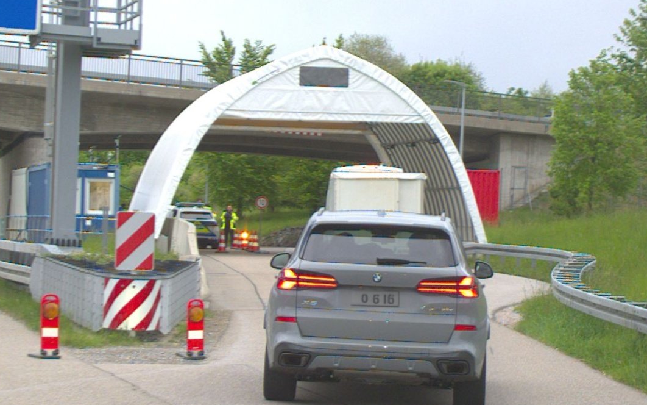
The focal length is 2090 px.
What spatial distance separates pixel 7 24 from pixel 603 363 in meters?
18.1

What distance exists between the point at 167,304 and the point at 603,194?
50.1 meters

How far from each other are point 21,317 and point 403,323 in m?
16.6

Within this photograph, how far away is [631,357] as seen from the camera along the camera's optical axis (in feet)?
85.6

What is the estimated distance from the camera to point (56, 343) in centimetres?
2686

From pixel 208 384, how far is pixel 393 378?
10.8 ft

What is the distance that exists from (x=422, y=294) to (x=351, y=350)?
746mm

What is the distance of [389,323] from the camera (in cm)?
1743

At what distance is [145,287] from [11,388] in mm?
8505

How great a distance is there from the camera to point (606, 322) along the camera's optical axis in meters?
29.2

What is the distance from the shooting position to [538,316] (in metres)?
36.3

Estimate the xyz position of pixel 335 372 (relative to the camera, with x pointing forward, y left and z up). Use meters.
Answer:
(17.38, -0.10, -1.41)

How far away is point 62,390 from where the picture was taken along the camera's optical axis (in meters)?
18.9

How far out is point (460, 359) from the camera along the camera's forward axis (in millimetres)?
17338

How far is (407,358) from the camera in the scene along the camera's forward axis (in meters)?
17.4

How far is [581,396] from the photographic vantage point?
68.4ft

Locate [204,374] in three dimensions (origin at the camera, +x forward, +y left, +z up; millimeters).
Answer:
(21774, 1246, -1783)

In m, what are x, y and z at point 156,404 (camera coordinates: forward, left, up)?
(17.67, 1.42, -1.70)
